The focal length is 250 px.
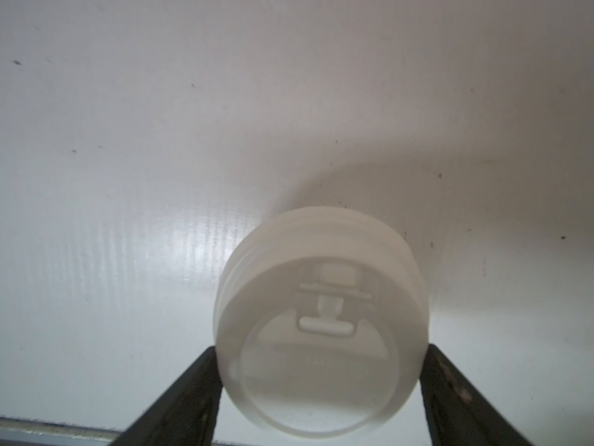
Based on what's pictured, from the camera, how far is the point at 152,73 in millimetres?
118

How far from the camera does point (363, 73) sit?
4.39 inches

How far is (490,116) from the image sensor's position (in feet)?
0.366

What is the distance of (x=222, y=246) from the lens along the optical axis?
0.134m

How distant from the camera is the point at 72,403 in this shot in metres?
0.163

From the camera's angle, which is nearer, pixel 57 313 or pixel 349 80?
pixel 349 80

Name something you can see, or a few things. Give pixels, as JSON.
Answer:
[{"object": "white lid", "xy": [321, 328]}]

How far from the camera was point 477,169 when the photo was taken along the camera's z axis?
0.117 meters

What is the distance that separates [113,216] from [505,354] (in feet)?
0.751

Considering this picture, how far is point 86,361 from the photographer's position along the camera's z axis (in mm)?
155

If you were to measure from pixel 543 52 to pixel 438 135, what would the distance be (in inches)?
2.23

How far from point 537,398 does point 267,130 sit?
0.218 metres

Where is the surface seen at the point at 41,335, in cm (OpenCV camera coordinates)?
(-14.2, 5.9, 15.3)

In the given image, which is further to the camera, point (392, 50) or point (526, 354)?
point (526, 354)

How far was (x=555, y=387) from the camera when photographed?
0.141 meters

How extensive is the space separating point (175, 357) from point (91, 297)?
0.176 ft

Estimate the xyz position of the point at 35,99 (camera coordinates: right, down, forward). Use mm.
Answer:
(-119, -53, 124)

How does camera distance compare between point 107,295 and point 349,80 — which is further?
point 107,295
